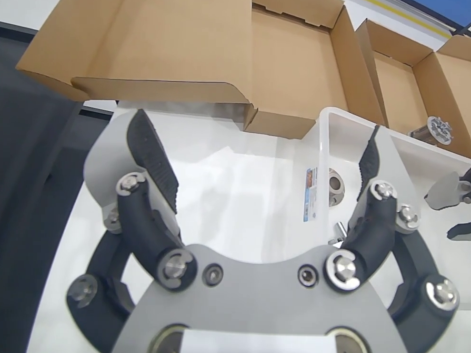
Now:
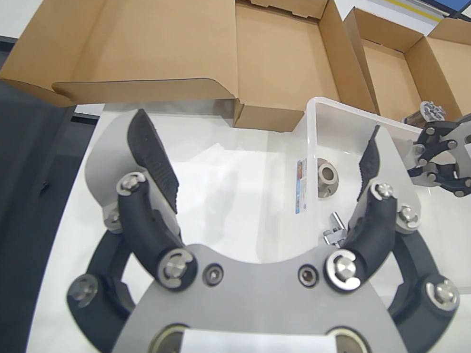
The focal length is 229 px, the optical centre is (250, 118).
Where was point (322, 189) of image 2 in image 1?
[329, 198]
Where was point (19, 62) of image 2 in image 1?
[38, 54]
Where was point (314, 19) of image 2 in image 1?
[326, 28]
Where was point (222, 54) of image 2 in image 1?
[237, 59]
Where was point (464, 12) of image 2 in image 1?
[470, 28]
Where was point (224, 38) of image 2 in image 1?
[240, 43]
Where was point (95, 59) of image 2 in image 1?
[112, 55]
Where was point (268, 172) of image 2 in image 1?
[276, 178]
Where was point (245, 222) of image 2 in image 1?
[251, 227]
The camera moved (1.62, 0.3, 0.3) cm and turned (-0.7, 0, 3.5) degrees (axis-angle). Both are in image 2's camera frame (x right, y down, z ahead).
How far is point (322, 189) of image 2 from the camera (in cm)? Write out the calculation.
In image 1: (329, 198)
Lens distortion: small
Without the rotation = (329, 198) rotated by (0.7, 0, -3.5) degrees = (333, 190)
Shift in x = 333 − 322 = 11 px
Pixels from centre = 333 − 250 = 83 px
Depth = (focal length × move right − pixels from centre × move ahead) / shift = (229 × 1.62 − 83 × 0.3) / 11 = (370.98 − 24.9) / 11 = 346.08 / 11 = 31.5 cm
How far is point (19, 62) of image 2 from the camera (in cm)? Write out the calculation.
In image 1: (38, 54)
Lens distortion: too large to triangulate
Depth by eye ≈ 24.0 cm
